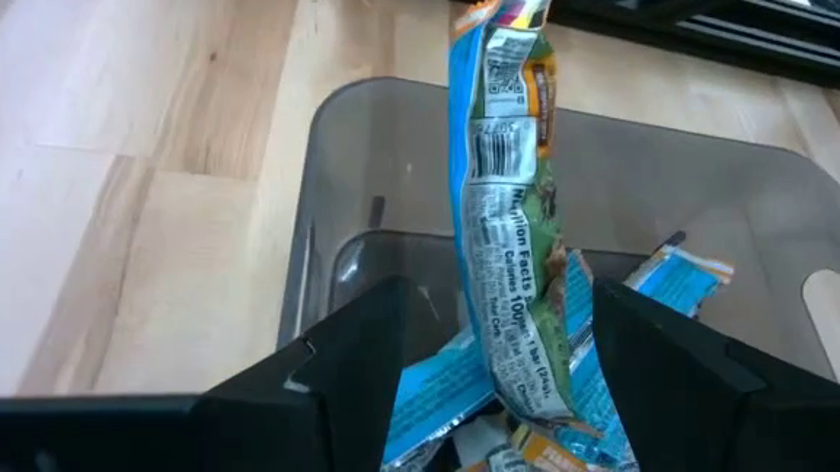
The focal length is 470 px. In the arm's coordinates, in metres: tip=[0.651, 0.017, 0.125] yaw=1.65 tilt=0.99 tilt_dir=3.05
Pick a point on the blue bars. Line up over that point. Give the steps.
Blue bars: pixel (438, 399)
Spot straight below the gripper: (471, 335)
Offset right in the picture ≈ -0.002 m
Offset up in the picture ≈ -0.010 m
Picture right, in the arm's axes = (cos(yaw), sin(yaw)) = (cos(1.65), sin(1.65)) = (-0.079, 0.997)
Picture up, in the arm's axes = (-sin(yaw), cos(yaw)) = (-0.997, -0.079)
Move = offset right × picture right + offset up × picture up = -0.002 × (-0.079, 0.997) + (-0.010) × (-0.997, -0.079) = (0.010, -0.001) m
New position = tip + move = (0.651, 0.017) + (0.010, -0.001) = (0.661, 0.016) m
Distance to move = √(0.010² + (-0.001)²) = 0.010 m
Lined up to begin with (within 0.02 m)? 0.010 < 0.02, so yes
